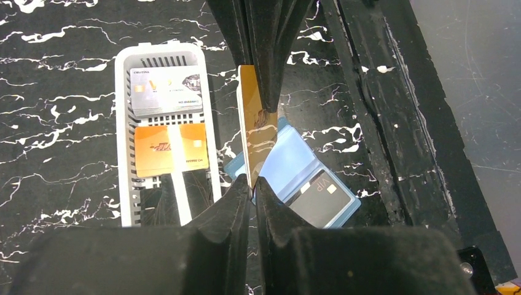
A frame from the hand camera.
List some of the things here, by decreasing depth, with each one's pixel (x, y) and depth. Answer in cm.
blue card holder: [291, 164]; 34.2 cm
black card: [321, 199]; 34.0 cm
white plastic basket: [172, 53]; 33.7 cm
orange card: [160, 150]; 32.4 cm

